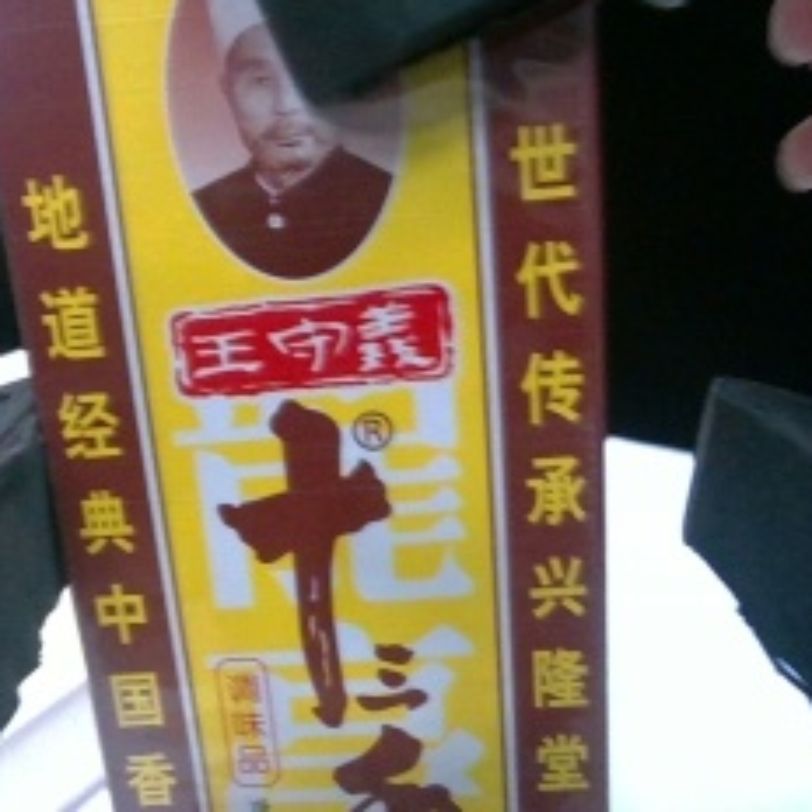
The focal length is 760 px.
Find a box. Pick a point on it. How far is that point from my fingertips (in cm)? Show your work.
Where the fingertips would meet: at (383, 443), depth ≈ 11.4 cm
Box: at (309, 278), depth ≈ 7.5 cm
Ahead = object depth - fingertip depth = 7.5 - 11.4 = -3.9 cm
Right of the fingertips ≈ -1.0 cm
Down from the fingertips ≈ -1.9 cm
Straight-line distance = √(ahead² + right² + down²) = √((-3.9)² + (-1.0)² + (-1.9)²) = 4.5 cm
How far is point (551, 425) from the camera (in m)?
0.08
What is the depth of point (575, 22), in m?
0.07
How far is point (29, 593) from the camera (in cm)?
7.3
